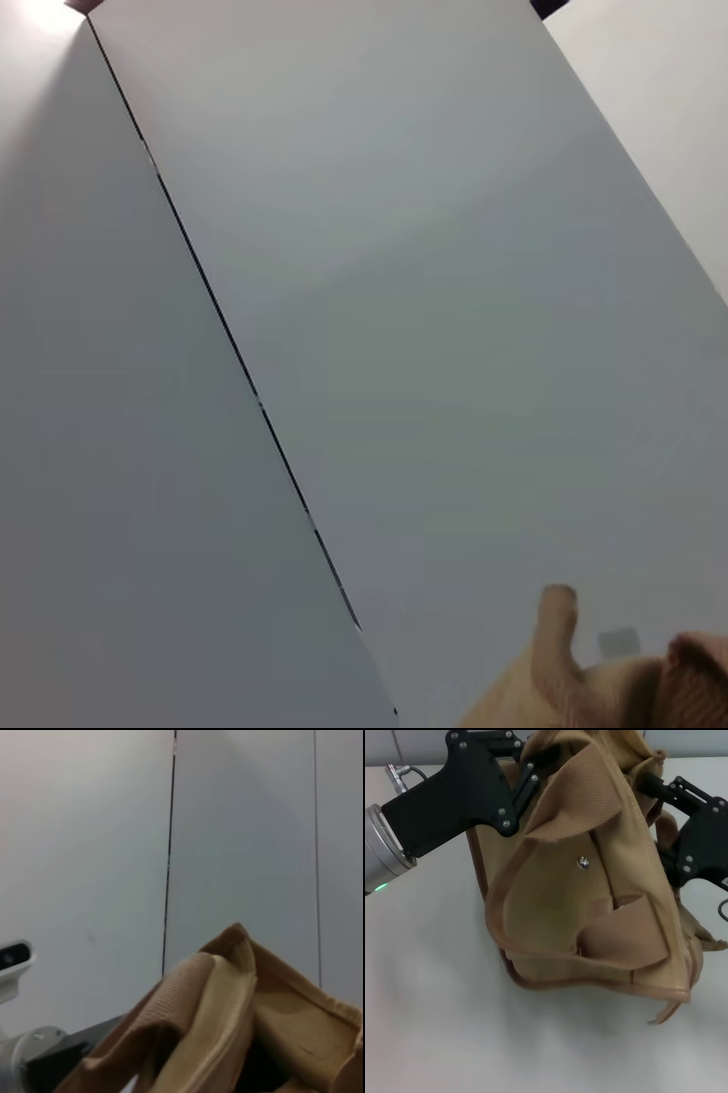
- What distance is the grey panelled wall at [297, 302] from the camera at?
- about 94 centimeters
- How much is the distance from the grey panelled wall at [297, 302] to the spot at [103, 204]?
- about 22 centimeters
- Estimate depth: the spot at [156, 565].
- about 68 centimeters
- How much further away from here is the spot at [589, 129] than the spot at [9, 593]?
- about 31 centimeters
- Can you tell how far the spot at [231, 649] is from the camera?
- about 69 centimeters
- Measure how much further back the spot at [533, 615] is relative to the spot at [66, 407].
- about 11 centimeters
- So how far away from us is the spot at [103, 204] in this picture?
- about 91 centimeters
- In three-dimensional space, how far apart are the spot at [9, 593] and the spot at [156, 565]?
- about 14 centimeters
